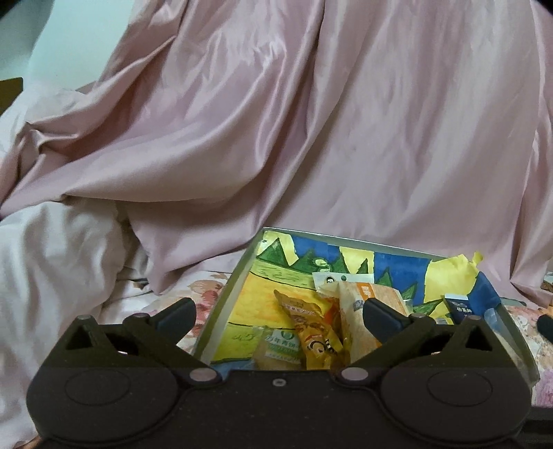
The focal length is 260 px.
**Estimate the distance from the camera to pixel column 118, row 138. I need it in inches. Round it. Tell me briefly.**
Pixel column 118, row 138 is at a depth of 13 inches.

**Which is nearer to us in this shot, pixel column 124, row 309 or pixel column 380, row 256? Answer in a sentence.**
Of pixel column 124, row 309 and pixel column 380, row 256, the shallower in depth is pixel column 124, row 309.

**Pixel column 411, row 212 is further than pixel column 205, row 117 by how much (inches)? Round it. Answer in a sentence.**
The depth offset of pixel column 411, row 212 relative to pixel column 205, row 117 is 5 inches.

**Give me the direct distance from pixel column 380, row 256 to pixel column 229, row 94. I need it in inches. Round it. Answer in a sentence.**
The actual distance between pixel column 380, row 256 and pixel column 229, row 94 is close to 12 inches.

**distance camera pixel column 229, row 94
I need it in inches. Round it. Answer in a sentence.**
The photo places pixel column 229, row 94 at a depth of 12 inches.

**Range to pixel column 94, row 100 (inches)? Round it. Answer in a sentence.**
The camera's distance to pixel column 94, row 100 comes out to 10 inches.

